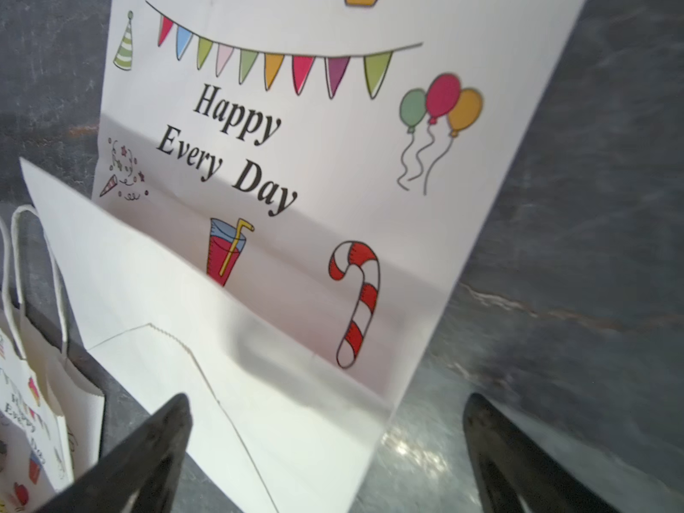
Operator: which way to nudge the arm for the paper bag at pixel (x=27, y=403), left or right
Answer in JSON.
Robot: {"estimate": "left"}
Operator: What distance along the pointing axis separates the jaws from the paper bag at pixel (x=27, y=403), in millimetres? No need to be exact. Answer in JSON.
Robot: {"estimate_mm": 104}
